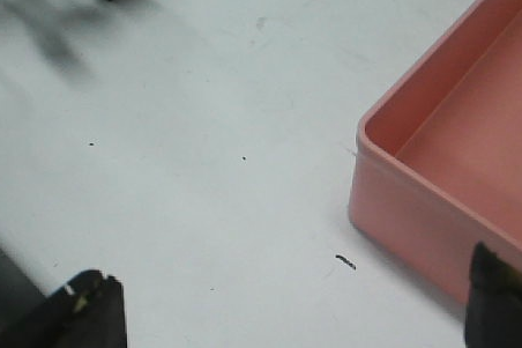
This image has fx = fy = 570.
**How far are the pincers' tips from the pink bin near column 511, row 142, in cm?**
35.0 centimetres

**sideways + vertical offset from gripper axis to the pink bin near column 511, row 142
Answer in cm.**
right: 16.5 centimetres and down: 7.1 centimetres

